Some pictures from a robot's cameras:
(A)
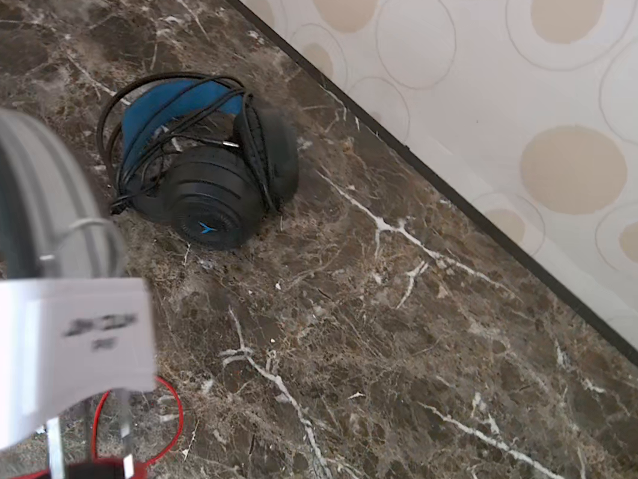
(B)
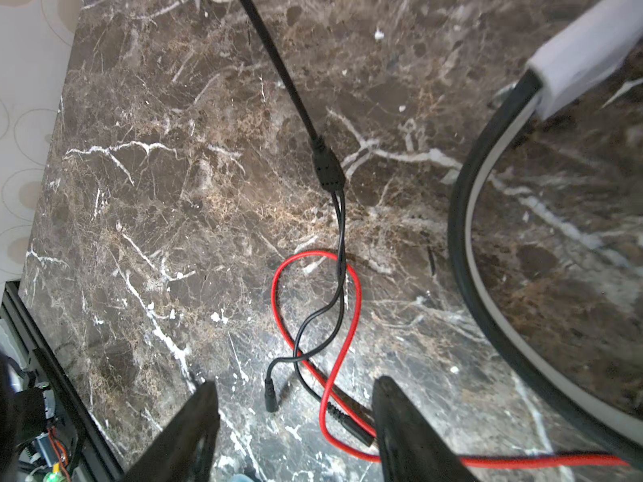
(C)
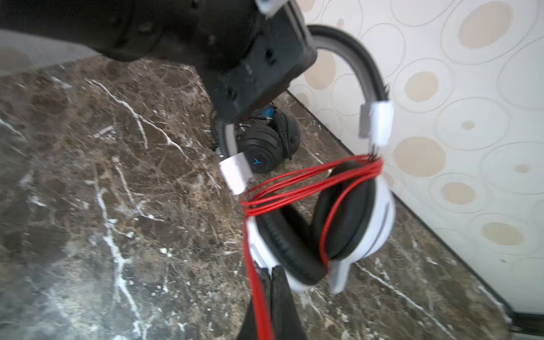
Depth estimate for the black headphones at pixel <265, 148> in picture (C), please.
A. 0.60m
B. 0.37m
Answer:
B
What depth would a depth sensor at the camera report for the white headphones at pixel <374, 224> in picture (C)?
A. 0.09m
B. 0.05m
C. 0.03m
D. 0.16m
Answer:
D
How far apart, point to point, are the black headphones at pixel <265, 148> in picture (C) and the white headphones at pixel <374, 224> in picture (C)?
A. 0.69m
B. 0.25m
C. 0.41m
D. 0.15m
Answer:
B
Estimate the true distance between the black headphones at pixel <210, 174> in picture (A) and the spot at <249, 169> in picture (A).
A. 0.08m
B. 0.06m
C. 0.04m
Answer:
C
